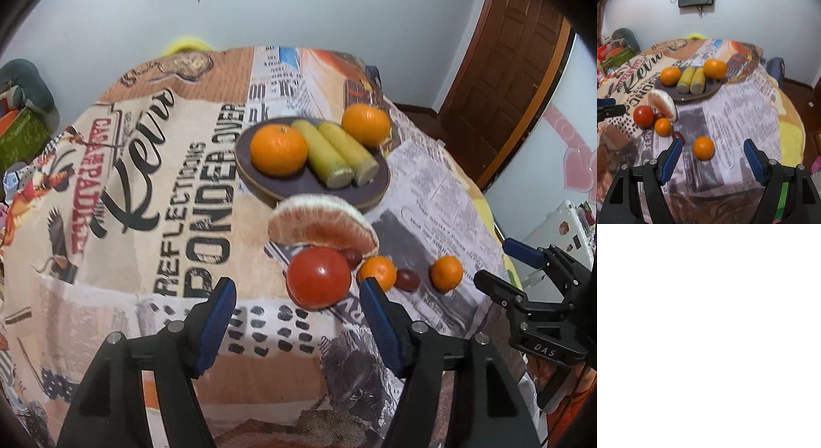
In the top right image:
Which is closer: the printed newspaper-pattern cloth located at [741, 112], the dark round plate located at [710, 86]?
The printed newspaper-pattern cloth sits closer.
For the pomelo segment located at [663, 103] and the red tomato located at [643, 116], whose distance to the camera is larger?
The pomelo segment is deeper.
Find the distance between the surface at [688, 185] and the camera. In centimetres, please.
It's 13 cm away.
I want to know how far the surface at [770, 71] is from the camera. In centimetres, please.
109 cm or so.
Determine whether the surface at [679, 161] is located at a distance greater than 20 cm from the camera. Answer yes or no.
No.
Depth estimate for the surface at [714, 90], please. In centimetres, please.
It's roughly 26 cm from the lens.
